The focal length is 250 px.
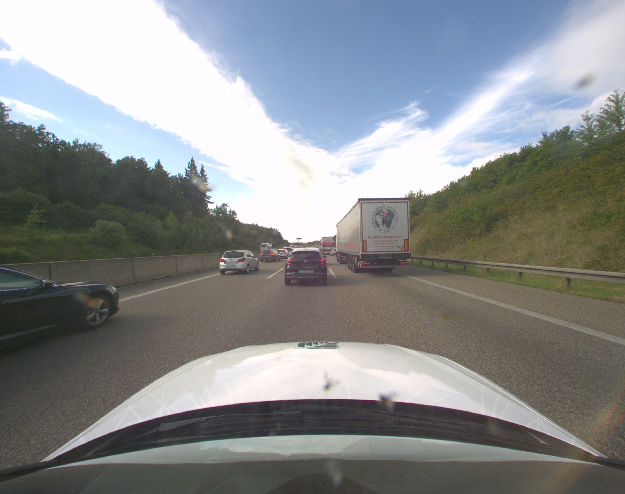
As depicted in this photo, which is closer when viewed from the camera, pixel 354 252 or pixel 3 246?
pixel 354 252

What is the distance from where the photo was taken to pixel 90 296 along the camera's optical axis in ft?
16.0

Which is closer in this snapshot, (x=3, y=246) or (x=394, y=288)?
(x=394, y=288)

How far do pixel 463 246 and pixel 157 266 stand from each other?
23.5 m

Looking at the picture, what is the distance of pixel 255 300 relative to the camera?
24.5 ft

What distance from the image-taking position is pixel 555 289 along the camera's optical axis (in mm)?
8614

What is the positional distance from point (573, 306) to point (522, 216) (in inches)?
695

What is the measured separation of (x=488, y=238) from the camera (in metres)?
21.0

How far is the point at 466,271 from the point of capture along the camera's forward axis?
14.3 meters

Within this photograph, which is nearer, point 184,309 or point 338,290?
point 184,309

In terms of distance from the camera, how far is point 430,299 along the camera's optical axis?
23.8ft

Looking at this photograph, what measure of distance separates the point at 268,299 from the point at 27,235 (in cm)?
3641

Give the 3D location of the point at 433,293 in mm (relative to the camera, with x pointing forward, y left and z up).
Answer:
(8082, -3916, -1498)

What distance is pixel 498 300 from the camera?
699cm

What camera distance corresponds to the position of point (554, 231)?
15390 mm

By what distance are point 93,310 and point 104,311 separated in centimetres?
21

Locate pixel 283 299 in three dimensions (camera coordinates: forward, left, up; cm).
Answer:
(755, 90, -155)

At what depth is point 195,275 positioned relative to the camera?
49.6 ft

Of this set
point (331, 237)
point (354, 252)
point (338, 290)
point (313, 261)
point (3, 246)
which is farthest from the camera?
point (331, 237)

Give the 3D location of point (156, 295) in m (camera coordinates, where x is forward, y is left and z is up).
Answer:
(8.57, 5.31, -1.62)

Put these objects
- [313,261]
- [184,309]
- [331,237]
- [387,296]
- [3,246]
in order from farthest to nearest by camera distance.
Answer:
[331,237]
[3,246]
[313,261]
[387,296]
[184,309]

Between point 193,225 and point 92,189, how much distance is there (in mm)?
23466

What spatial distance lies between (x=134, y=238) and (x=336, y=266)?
139ft
